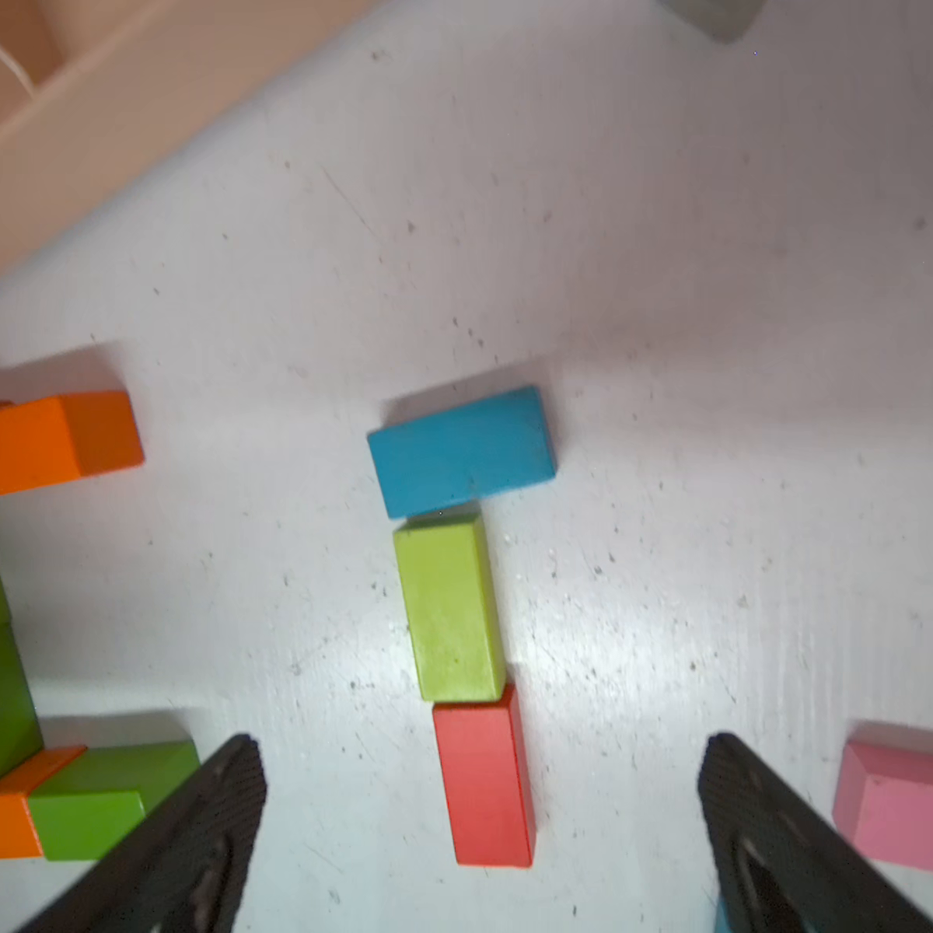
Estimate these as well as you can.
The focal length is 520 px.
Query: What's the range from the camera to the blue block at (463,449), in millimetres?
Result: 172 millimetres
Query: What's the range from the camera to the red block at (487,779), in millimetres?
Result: 191 millimetres
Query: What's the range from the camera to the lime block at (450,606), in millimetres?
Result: 184 millimetres
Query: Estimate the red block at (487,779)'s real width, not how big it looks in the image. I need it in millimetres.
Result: 32 millimetres
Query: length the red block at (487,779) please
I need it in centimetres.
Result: 6.2 centimetres
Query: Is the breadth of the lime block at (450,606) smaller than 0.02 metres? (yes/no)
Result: no
